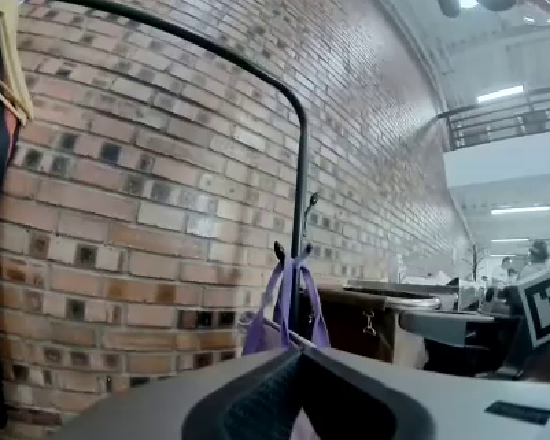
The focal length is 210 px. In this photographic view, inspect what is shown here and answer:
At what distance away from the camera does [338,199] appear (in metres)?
0.891

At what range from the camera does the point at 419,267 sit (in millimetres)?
1446

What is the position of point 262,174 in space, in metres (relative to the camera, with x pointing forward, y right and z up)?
(0.680, -0.041, 0.148)

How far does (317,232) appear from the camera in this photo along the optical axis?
793 mm

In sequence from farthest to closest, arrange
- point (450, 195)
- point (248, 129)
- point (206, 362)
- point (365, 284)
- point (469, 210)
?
1. point (469, 210)
2. point (450, 195)
3. point (365, 284)
4. point (248, 129)
5. point (206, 362)

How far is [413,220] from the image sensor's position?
1451 millimetres

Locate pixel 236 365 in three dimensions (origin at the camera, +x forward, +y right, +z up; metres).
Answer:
(0.085, -0.020, -0.069)

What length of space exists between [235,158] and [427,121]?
2.890 m

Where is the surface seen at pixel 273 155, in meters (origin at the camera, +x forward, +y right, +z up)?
(0.714, -0.007, 0.224)

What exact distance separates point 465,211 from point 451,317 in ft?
17.075

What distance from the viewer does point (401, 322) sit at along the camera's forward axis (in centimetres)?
19.2

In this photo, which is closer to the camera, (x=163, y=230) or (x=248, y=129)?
(x=163, y=230)

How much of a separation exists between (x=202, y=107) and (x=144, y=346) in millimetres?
662

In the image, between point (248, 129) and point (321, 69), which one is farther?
point (321, 69)

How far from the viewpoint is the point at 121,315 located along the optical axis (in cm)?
40.8

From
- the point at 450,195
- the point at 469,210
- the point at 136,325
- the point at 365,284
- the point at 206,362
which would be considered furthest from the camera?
the point at 469,210

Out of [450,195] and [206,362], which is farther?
[450,195]

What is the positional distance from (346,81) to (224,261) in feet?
3.937

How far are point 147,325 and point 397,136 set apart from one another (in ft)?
6.089

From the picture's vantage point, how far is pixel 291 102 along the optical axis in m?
0.504

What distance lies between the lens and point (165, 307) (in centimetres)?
46.6

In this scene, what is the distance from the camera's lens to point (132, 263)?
1.454 ft

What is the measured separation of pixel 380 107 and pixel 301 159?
129.1 cm
